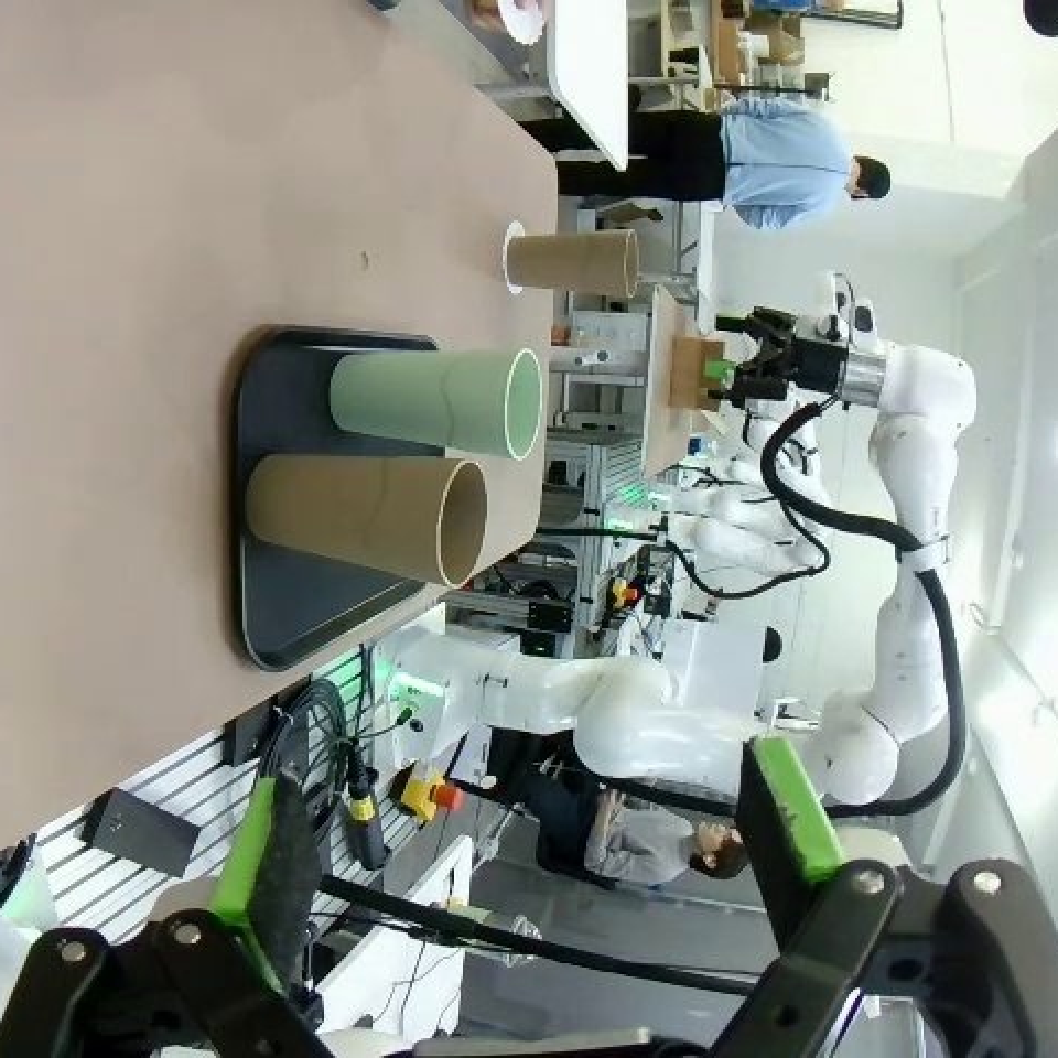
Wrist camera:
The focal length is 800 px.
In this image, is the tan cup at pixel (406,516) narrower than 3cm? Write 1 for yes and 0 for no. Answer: 0
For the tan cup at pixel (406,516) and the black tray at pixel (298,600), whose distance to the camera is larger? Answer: The black tray.
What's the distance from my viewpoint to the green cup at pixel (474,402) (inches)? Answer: 22.9in.
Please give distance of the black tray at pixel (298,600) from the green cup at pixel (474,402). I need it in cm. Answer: 21.6cm.
